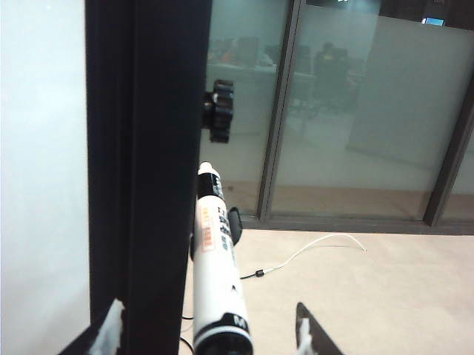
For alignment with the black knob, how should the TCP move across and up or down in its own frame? 0.0 inches to the right, 1.7 inches up
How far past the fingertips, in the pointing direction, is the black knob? approximately 1.7 inches
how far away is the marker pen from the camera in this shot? approximately 4.4 inches
